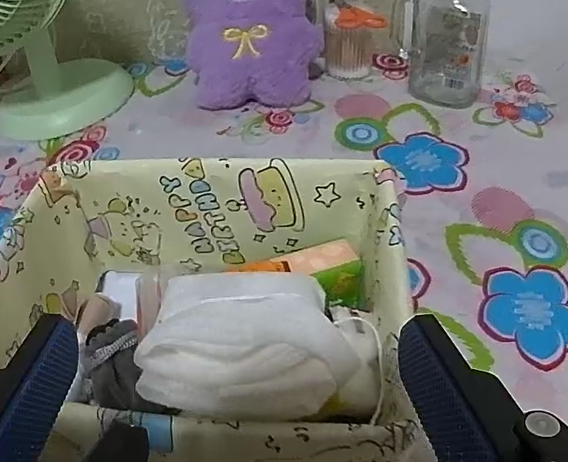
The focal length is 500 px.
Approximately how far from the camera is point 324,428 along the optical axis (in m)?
0.157

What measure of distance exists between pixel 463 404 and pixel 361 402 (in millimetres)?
99

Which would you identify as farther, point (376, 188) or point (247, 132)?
point (247, 132)

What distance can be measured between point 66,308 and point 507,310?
0.897ft

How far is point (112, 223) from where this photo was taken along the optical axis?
29.3 cm

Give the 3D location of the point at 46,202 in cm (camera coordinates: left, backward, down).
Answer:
(13.3, -26.0, -1.4)

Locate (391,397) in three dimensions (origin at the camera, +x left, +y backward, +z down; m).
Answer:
(-0.039, -0.173, 0.060)

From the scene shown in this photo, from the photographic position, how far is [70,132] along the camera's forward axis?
0.492 metres

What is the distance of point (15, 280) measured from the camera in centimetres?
22.9

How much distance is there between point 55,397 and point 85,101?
0.475 meters

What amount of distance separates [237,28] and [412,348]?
42.2 centimetres

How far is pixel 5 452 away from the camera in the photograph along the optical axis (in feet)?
0.230

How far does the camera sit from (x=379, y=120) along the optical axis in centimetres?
47.4

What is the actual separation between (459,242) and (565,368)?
122 mm

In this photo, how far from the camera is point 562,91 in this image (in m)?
0.615

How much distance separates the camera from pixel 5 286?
8.70 inches

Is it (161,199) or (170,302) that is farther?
(161,199)

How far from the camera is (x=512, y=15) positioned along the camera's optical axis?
1.812 feet

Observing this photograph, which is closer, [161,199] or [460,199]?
[161,199]

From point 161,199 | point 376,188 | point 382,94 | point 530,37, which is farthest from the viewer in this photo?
point 530,37

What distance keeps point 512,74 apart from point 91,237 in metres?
0.502

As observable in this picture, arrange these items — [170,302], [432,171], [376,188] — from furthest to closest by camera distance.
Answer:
[432,171], [376,188], [170,302]

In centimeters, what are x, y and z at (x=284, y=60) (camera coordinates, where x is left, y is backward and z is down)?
(-0.2, -47.5, -16.7)
